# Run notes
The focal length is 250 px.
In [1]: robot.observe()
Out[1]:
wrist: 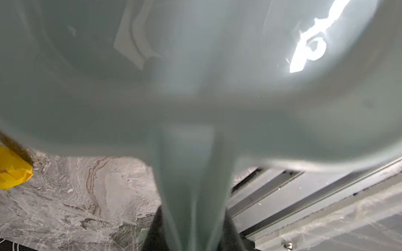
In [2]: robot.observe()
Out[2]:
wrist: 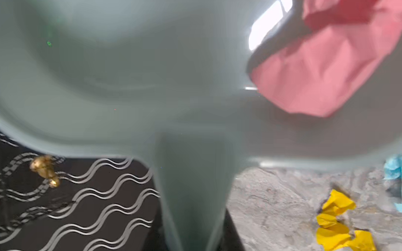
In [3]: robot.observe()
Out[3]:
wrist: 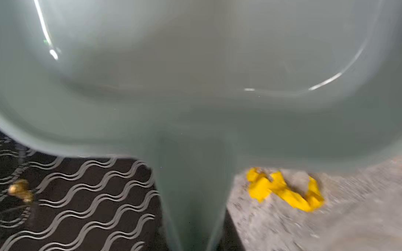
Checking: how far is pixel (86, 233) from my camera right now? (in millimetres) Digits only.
558

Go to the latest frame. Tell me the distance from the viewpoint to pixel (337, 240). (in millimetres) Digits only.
378

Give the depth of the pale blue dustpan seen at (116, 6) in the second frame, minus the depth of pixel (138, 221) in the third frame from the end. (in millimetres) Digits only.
-207

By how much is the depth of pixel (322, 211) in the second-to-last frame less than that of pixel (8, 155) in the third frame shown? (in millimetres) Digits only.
143

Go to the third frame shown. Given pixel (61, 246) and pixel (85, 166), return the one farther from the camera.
pixel (85, 166)

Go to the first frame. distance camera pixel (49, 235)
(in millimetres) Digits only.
382

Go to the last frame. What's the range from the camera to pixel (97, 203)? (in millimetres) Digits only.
596

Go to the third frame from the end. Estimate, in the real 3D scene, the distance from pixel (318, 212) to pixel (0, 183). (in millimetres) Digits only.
258

